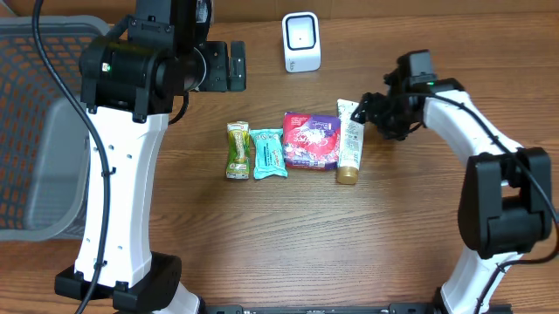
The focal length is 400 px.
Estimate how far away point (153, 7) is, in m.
0.400
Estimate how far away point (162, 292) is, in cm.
45.9
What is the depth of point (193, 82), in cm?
48.6
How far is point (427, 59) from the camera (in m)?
0.718
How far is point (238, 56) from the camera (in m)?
0.550
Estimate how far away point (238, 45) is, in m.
0.547
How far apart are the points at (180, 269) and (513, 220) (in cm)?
41.6
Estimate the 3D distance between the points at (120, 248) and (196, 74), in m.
0.218
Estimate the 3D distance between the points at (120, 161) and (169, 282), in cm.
17.8
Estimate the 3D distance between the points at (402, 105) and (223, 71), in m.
0.384
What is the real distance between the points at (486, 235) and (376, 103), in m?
0.397
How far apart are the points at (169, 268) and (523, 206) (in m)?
0.436
